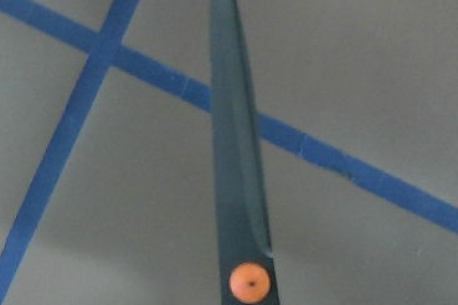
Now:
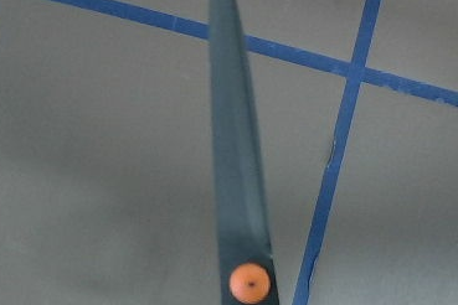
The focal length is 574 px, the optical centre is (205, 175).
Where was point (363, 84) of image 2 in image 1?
out of view
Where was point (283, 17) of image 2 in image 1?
out of view
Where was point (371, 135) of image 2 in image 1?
out of view
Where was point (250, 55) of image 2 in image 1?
out of view
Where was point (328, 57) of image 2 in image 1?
out of view
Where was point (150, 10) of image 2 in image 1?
out of view
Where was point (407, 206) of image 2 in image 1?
out of view
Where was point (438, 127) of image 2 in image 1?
out of view
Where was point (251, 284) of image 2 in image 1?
moved
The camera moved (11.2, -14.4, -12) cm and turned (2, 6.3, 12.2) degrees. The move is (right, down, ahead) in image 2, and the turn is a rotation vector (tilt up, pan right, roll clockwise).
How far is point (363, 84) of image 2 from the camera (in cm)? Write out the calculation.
Match in image 1: out of view, so can't triangulate
Depth ≈ 37.6 cm
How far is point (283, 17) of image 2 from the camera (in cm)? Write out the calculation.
Match in image 1: out of view, so can't triangulate
Depth ≈ 37.0 cm
